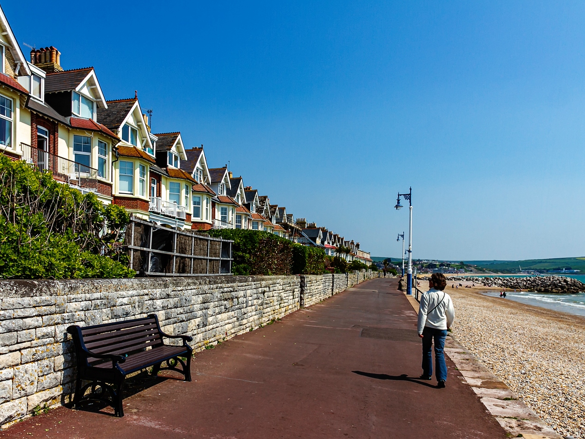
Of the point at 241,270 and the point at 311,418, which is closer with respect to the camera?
the point at 311,418

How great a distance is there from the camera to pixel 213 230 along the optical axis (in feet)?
47.0

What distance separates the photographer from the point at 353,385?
6662mm

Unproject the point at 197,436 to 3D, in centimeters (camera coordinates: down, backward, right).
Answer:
(221, -436, -97)

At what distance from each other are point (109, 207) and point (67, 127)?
52.4ft

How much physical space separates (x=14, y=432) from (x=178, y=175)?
92.3 ft

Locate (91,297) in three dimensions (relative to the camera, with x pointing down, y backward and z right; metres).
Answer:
(0.97, -5.31, -2.50)

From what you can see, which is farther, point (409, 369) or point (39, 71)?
point (39, 71)

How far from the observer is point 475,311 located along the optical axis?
25672 mm

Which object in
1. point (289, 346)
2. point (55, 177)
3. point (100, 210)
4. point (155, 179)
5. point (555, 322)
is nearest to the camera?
point (100, 210)

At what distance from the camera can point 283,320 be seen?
1348 cm

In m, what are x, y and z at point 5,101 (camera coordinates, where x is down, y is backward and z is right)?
(-4.31, -15.54, -10.50)

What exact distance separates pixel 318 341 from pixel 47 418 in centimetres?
672

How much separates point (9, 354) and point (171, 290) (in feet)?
10.5

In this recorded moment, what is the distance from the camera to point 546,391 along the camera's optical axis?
7.47m

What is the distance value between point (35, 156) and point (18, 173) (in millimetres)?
15104

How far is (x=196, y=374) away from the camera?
6740mm

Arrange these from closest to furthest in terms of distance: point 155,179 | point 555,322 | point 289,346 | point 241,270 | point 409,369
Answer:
point 409,369 → point 289,346 → point 241,270 → point 555,322 → point 155,179

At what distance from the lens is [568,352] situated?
12.6 meters

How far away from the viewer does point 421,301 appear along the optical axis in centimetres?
726

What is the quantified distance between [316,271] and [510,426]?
1898 cm

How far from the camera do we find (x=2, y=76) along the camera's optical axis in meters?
15.4

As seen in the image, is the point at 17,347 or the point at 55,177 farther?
the point at 55,177
